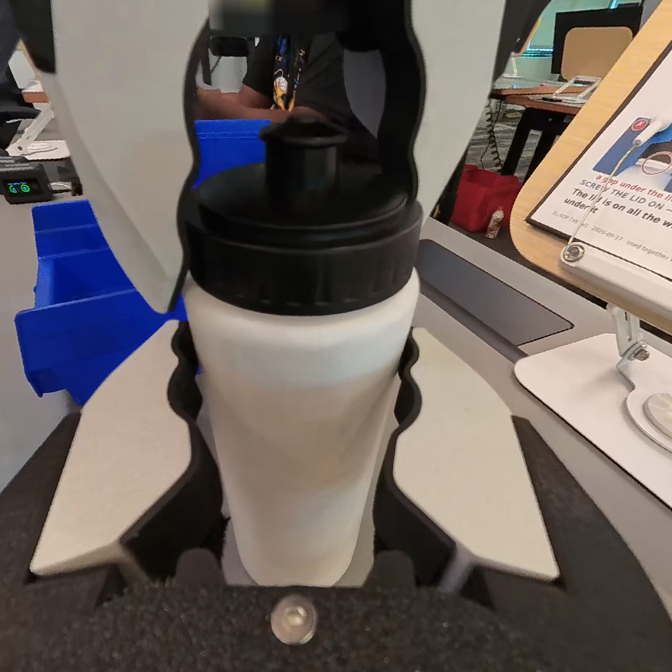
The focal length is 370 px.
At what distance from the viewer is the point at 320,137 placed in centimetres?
8.5

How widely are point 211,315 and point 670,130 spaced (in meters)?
0.313

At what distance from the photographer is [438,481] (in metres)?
0.073

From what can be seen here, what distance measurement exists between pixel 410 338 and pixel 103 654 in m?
0.102

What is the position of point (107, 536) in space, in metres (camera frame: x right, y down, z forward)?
(-0.038, 0.033, 0.056)

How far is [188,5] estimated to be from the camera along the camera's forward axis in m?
0.065

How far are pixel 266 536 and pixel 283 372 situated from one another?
0.089m

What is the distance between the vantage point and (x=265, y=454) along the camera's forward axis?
108mm

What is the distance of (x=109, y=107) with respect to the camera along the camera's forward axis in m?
0.067

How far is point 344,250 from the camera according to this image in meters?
0.080

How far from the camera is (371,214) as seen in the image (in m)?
0.085

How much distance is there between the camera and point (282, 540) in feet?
0.454

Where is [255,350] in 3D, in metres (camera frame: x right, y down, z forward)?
(-0.019, 0.004, 0.085)

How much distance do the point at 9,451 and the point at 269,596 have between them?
0.308m

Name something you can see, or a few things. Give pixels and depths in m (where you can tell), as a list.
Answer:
- white bottle (302, 395): 0.093 m
- instruction board (649, 183): 0.259 m
- black spouted lid (302, 250): 0.078 m
- blue divided bin (79, 294)
